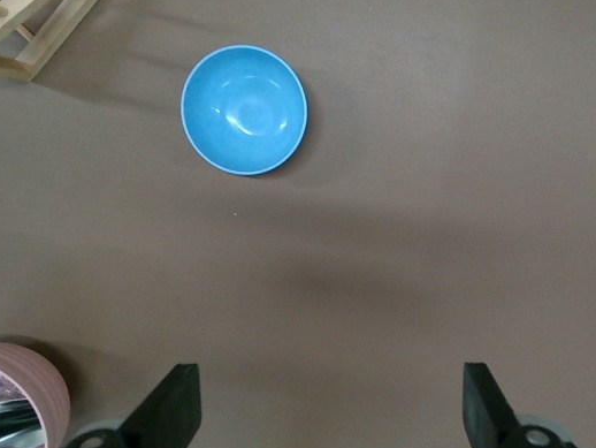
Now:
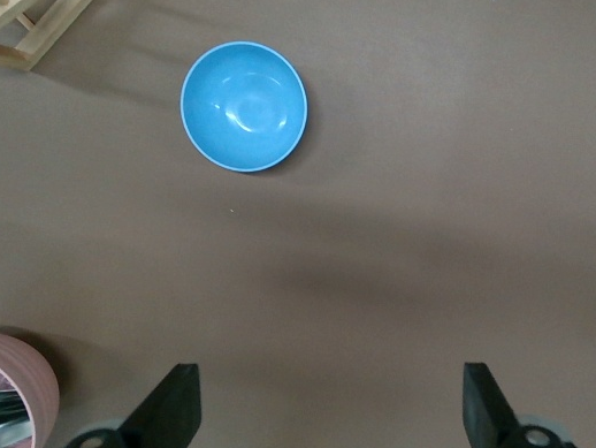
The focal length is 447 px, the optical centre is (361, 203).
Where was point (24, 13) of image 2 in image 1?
[23, 24]
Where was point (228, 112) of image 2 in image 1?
[228, 116]
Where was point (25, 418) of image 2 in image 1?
[37, 426]
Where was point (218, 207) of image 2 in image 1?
[221, 211]
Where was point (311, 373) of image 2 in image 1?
[319, 374]
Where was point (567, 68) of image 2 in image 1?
[566, 61]
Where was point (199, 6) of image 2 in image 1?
[196, 11]
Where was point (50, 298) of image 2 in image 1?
[57, 307]
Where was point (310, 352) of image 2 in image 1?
[317, 353]
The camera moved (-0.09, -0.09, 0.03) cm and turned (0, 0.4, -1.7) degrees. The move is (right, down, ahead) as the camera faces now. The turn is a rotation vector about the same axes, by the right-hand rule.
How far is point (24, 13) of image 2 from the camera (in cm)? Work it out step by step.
Match in image 1: (23, 24)
Lens distortion: small
Without the rotation = (23, 24) rotated by (0, -0.4, 1.7) degrees = (24, 13)
Parallax in x = 24 - 24 = 0 px, too small to triangulate
Depth ~ 50.1 cm
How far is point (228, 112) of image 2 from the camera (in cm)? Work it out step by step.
Match in image 1: (228, 116)
Lens distortion: small
Without the rotation = (228, 116) rotated by (0, -0.4, 1.7) degrees = (227, 112)
Parallax in x = 227 - 228 = -1 px, too small to triangulate
Depth ~ 50.6 cm
